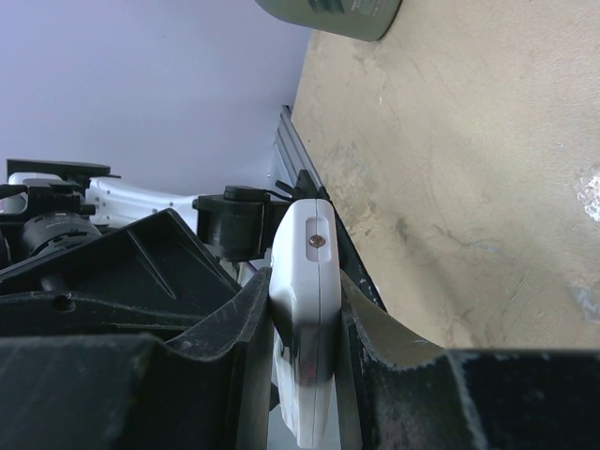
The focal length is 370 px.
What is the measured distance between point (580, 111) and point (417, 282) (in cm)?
16.0

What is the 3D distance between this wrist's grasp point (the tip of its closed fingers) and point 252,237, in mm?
287

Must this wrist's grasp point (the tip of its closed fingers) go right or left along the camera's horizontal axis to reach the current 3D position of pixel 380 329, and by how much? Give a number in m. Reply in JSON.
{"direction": "right", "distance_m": 0.018}

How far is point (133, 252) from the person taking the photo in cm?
18.2

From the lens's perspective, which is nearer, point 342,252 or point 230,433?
point 230,433

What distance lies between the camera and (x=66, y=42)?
1.744ft

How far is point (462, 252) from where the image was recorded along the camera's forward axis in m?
0.250

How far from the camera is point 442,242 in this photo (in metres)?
0.269

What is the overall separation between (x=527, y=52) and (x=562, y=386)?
0.770 feet

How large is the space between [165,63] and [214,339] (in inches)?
24.22

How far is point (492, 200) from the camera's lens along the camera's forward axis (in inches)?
8.97

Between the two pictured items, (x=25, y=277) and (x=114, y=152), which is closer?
(x=25, y=277)

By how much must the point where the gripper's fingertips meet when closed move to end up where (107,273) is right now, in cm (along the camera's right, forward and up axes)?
(-9.3, 2.3, -0.2)

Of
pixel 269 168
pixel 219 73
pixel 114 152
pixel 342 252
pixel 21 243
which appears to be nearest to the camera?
pixel 21 243

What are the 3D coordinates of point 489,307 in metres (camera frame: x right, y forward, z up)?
(0.113, 0.226, -0.048)

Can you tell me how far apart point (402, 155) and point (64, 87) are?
21.55 inches

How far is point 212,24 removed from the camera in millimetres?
560

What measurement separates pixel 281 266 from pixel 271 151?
643mm

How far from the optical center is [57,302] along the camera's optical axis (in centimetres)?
15.1

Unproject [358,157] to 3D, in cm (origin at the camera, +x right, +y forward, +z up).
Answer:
(5.6, 40.2, 7.9)

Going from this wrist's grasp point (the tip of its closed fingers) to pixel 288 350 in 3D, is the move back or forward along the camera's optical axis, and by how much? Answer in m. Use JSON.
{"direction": "back", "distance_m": 0.034}

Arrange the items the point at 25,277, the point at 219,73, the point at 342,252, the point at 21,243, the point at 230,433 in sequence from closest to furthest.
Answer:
the point at 230,433 < the point at 25,277 < the point at 21,243 < the point at 342,252 < the point at 219,73

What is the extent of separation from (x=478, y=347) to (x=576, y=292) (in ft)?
0.243

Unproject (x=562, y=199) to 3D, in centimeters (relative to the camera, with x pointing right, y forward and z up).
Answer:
(13.0, 18.6, 1.6)

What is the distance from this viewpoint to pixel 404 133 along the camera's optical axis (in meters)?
0.321

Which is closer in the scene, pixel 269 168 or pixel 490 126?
pixel 490 126

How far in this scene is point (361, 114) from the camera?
0.399m
